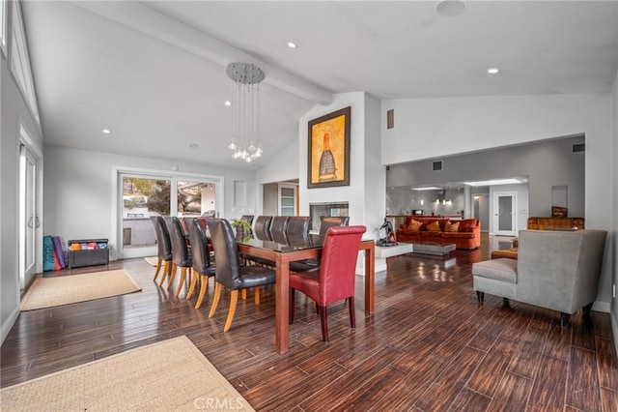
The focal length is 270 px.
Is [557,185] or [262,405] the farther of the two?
[557,185]

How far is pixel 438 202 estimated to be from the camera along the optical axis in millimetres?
14039

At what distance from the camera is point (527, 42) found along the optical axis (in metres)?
2.33

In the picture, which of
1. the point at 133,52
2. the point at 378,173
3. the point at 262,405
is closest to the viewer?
the point at 262,405

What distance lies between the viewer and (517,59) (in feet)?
8.78

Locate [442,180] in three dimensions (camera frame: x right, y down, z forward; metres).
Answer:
(3.62, -0.69, 7.36)

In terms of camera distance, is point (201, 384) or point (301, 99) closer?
point (201, 384)

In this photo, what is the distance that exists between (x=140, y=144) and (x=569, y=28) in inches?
272

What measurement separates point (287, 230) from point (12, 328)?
10.1 ft

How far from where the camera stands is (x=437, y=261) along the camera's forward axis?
591 cm

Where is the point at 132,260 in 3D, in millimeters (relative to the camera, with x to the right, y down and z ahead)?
(-3943, 1221, 6082)

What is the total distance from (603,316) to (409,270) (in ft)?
8.28

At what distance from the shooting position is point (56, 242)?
17.3 ft

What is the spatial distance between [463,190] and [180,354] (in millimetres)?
13912

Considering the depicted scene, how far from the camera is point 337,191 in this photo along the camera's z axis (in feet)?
17.9

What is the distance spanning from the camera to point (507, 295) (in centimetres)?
302

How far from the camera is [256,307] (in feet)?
10.4

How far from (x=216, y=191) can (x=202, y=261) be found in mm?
5232

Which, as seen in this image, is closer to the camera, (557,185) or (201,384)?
(201,384)

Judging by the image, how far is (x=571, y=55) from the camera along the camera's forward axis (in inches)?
94.0

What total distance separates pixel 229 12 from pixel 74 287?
424cm

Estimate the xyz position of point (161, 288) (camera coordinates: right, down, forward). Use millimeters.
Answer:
(-2108, 1182, 3891)

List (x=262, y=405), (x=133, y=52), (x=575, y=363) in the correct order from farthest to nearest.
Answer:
(x=133, y=52), (x=575, y=363), (x=262, y=405)
